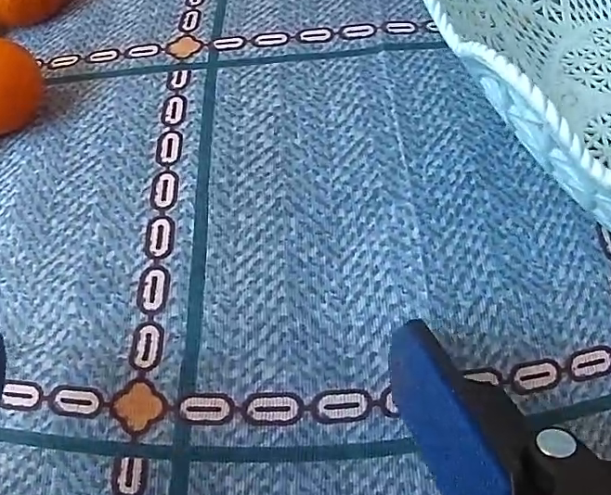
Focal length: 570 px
From where the picture was taken, the spot at (221, 448) is about 12.4 centimeters away.
Comparing the spot at (182, 162) and the spot at (163, 37), the smaller distance from the camera belongs to the spot at (182, 162).
The spot at (193, 154) lies at roughly 16.9 centimeters from the camera.
The camera is separated from the spot at (145, 437) by 12.5 centimeters.
Of the spot at (209, 415) and the spot at (517, 234), nearest the camera position is the spot at (209, 415).
As the crow flies, the spot at (209, 415) to the spot at (182, 162) is 7.7 centimeters.
distance from the spot at (517, 234) to the spot at (145, 437) is roughly 10.9 centimeters
